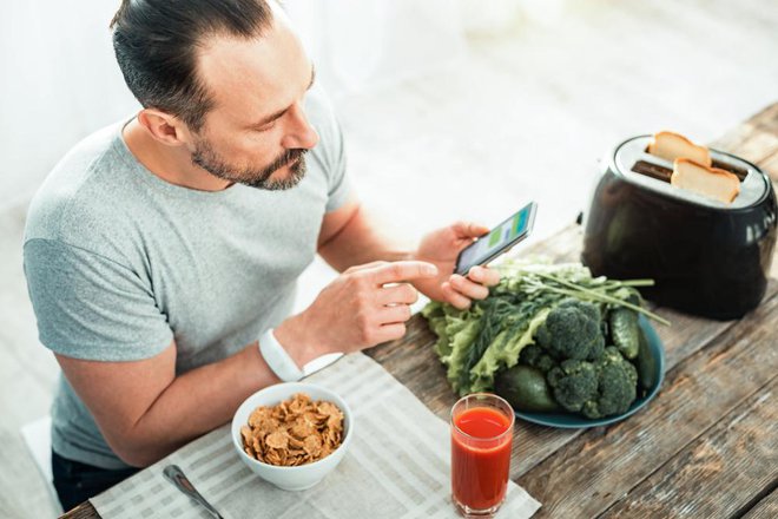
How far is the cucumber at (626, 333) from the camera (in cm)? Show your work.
Edge pixels: (624, 307), (630, 359)
Physical size ≈ 8.0 cm
Size in the image = sqrt((630 - 624)^2 + (359 - 307)^2) = 52 px
Focal length ≈ 880 px
Distance = focal length * physical size / size in the image = 880 * 8.0 / 52 = 135.4 cm
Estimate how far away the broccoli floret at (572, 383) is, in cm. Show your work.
Edge pixels: (572, 359), (572, 412)
Physical size ≈ 7.7 cm
Size in the image = 412 - 359 = 53 px
Distance = focal length * physical size / size in the image = 880 * 7.7 / 53 = 127.8 cm
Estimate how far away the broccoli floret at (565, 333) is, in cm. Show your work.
Edge pixels: (536, 331), (602, 331)
Physical size ≈ 9.5 cm
Size in the image = 602 - 536 = 66 px
Distance = focal length * physical size / size in the image = 880 * 9.5 / 66 = 126.7 cm
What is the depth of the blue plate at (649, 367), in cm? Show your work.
Edge pixels: (524, 421), (653, 323)
Physical size ≈ 23.8 cm
Size in the image = sqrt((653 - 524)^2 + (421 - 323)^2) = 162 px
Distance = focal length * physical size / size in the image = 880 * 23.8 / 162 = 129.3 cm
